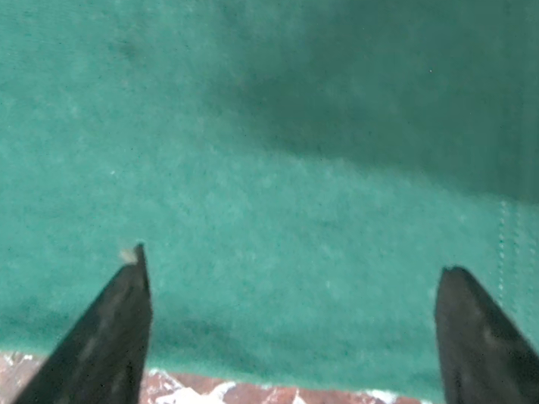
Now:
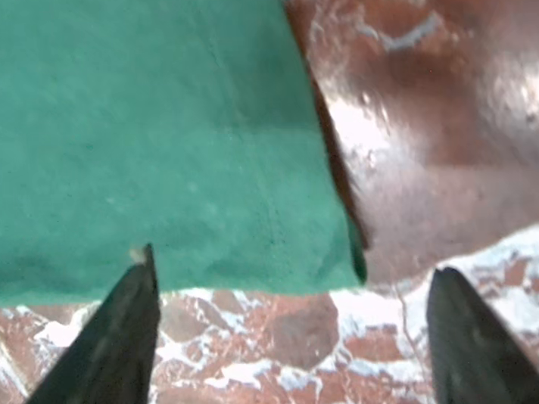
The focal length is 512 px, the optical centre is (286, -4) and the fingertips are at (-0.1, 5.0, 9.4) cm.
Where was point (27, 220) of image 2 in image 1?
[213, 282]
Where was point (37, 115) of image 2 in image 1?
[277, 179]
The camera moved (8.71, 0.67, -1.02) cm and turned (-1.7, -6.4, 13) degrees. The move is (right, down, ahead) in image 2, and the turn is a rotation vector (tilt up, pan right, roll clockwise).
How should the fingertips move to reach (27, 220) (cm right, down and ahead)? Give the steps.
Same point in image 1: (213, 282)
Lens distortion: small
Corrected for the turn = (213, 282) rotated by (1.7, 6.4, -13) degrees = (334, 264)
Disparity in x = 334 − 27 = 307 px
Pixels from centre = 334 − 286 = 48 px
Depth = (focal length × move right − pixels from centre × move ahead) ÷ disparity = (512 × 8.71 − 48 × (-1.02)) ÷ 307 = (4459.52 − (-48.96)) ÷ 307 = 4508.48 ÷ 307 = 14.7 cm
Right of the camera ≈ -7.4 cm
Down from the camera ≈ 6.0 cm
From the fingertips = (right, down, depth) − fingertips = (-7.4, 6.0, 14.7) − (-0.1, 5.0, 9.4) = (-7.3, 1.0, 5.3) cm
Would the fingertips close on that exact spot? no
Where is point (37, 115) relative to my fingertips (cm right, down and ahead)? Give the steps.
Same point in image 1: (277, 179)
Lens distortion: small
Corrected for the turn = (277, 179) rotated by (1.7, 6.4, -13) degrees = (373, 155)
Disparity in x = 373 − 37 = 336 px
Pixels from centre = 373 − 286 = 87 px
Depth = (focal length × move right − pixels from centre × move ahead) ÷ disparity = (512 × 8.71 − 87 × (-1.02)) ÷ 336 = (4459.52 − (-88.74)) ÷ 336 = 4548.26 ÷ 336 = 13.5 cm
Right of the camera ≈ -6.6 cm
Down from the camera ≈ 2.9 cm
From the fingertips = (right, down, depth) − fingertips = (-6.6, 2.9, 13.5) − (-0.1, 5.0, 9.4) = (-6.5, -2.1, 4.1) cm
Would the fingertips close on that exact spot? no
